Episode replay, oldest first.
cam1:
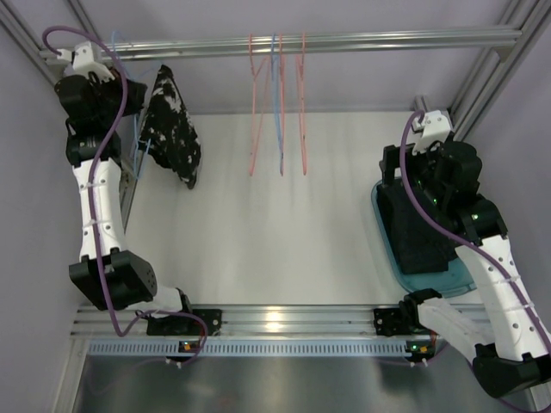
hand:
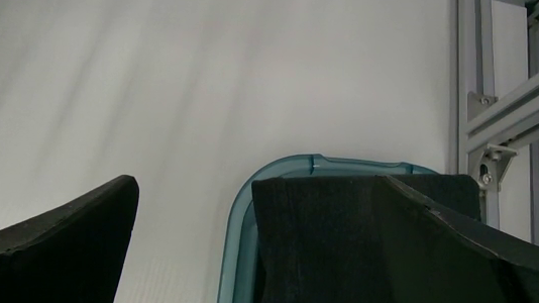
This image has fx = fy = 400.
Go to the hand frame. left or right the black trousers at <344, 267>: right
